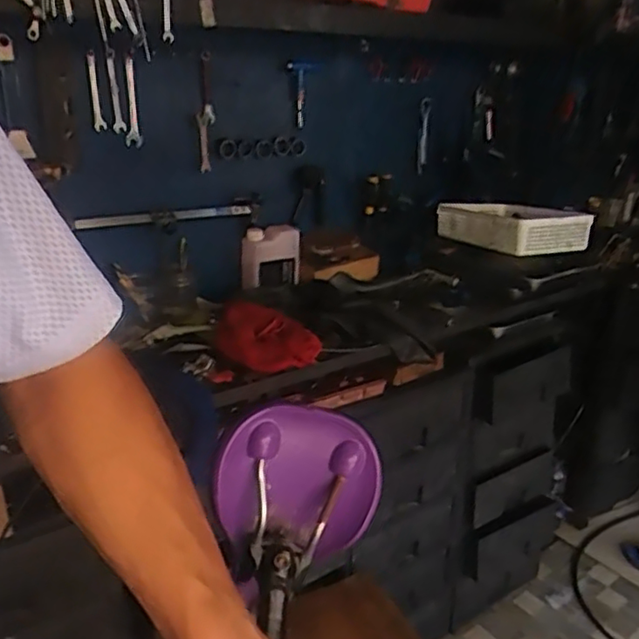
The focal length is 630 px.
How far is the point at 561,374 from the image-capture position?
1691 mm

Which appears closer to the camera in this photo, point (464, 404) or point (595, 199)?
point (464, 404)

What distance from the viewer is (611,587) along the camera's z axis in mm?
1870

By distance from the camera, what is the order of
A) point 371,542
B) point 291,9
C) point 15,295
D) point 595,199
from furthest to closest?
point 595,199, point 371,542, point 291,9, point 15,295

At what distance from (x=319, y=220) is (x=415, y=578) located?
0.911 m

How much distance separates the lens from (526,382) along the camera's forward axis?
62.65 inches

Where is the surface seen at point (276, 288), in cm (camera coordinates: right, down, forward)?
(-9.8, -7.0, 143.4)

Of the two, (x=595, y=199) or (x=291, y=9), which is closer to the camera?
(x=291, y=9)

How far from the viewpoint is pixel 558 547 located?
2.041 meters

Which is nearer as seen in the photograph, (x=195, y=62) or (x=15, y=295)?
(x=15, y=295)

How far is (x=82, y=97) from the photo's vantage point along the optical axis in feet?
3.791

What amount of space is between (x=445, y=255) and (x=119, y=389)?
136.6cm

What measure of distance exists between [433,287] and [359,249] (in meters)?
0.214

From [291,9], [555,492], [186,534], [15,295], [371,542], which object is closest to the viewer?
[15,295]

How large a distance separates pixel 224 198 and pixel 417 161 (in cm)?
62.6

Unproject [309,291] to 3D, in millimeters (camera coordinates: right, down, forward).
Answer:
(-22, -63, 1418)

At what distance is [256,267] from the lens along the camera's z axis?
4.747 feet

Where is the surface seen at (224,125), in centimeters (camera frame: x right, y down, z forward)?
(-19.5, -40.0, 130.4)

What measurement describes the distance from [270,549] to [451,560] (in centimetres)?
122.0

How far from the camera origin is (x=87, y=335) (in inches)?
13.67

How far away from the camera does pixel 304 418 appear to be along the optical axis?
0.500m

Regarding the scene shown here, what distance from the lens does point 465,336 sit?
4.695ft

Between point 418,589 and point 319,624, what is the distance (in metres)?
0.459
